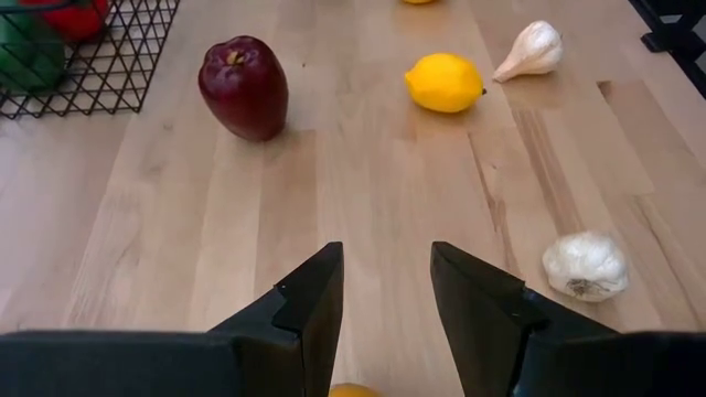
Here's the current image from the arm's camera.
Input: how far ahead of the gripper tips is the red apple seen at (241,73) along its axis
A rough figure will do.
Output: 194 mm
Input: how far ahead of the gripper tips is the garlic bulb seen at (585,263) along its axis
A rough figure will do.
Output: 100 mm
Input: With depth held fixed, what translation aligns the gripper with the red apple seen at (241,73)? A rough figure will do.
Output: 99 mm left, 55 mm up
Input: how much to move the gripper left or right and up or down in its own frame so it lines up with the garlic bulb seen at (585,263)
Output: 133 mm right, 56 mm down
